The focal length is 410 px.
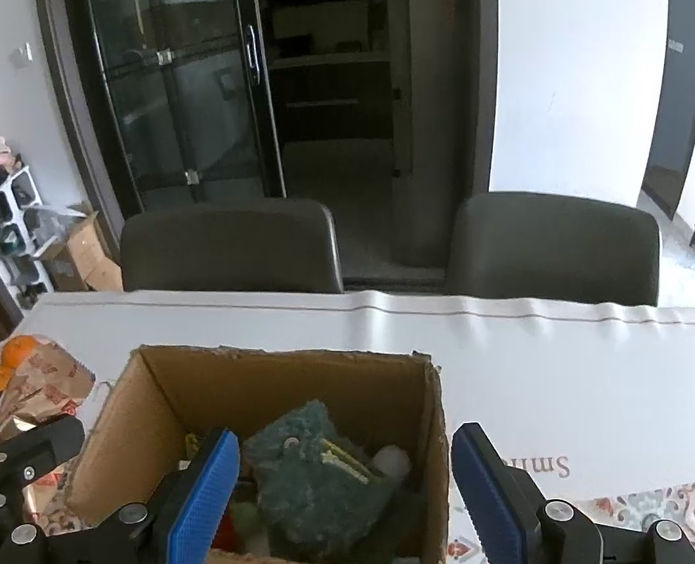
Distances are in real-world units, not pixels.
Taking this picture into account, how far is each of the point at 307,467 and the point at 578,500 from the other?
0.268 meters

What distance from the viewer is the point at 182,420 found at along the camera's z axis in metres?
0.343

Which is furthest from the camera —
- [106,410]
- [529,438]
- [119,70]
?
[119,70]

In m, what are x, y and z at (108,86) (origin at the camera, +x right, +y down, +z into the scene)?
(-0.926, -0.802, 1.258)

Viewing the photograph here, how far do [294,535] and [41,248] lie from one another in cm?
171.6

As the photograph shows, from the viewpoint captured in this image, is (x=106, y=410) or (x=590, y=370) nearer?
(x=106, y=410)

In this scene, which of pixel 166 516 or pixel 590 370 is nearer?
pixel 166 516

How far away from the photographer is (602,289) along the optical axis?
1.774 ft

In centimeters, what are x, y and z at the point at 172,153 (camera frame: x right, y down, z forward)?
(-68.4, -52.4, 143.8)

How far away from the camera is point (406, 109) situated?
1.387m

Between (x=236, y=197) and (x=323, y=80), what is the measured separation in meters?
1.766

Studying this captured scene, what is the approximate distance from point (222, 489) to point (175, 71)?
1.522 meters

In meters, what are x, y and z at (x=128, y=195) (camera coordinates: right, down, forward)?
(-0.943, -0.399, 1.547)

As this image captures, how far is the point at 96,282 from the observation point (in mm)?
1529

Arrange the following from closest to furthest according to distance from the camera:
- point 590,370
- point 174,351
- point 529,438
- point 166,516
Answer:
point 166,516
point 174,351
point 529,438
point 590,370

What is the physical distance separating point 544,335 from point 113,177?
1.701 meters

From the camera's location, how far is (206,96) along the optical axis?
1.286m

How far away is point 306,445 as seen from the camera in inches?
9.72

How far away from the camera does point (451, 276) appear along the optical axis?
578 mm

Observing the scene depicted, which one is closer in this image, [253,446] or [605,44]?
[253,446]

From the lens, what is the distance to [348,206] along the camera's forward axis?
7.495ft

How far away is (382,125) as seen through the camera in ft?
9.739

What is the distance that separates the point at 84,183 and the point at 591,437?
1.826 meters
